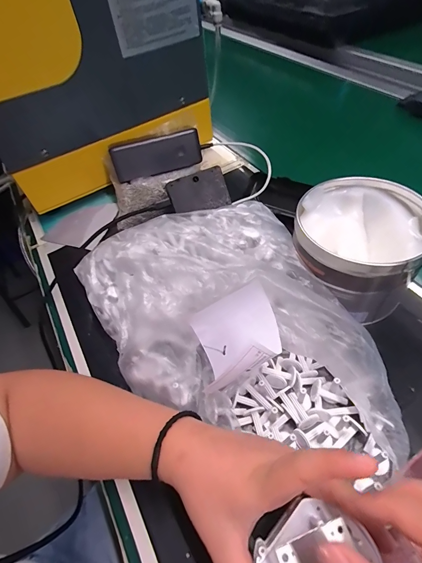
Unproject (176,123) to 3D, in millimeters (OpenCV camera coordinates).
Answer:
(-54, -247, 482)

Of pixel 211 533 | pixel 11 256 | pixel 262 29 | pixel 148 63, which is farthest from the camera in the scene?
pixel 11 256

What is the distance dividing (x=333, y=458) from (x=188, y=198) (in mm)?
333

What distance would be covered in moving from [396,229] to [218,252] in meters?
0.188

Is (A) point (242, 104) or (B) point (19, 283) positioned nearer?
(A) point (242, 104)

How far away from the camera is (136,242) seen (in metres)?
0.351

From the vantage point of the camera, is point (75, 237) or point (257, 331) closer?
point (257, 331)

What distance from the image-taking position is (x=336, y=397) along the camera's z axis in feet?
0.938

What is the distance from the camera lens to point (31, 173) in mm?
455

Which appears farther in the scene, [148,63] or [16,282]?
[16,282]

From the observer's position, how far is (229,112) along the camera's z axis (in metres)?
1.124

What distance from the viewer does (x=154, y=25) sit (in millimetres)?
403

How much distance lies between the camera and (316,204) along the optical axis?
1.135 feet

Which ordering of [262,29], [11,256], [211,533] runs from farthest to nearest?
[11,256] → [262,29] → [211,533]

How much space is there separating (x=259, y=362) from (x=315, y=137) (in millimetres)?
1129

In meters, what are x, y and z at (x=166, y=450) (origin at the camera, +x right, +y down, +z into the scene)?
(-0.032, 0.122, 0.221)

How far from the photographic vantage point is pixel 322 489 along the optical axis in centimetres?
19.2

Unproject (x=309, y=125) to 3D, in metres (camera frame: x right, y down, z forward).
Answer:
(0.356, -0.568, 1.120)

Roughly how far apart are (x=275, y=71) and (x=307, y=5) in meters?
0.170

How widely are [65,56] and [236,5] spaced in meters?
0.867

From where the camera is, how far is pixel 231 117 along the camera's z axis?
1.145m

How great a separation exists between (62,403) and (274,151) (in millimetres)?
1218

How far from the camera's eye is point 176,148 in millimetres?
444
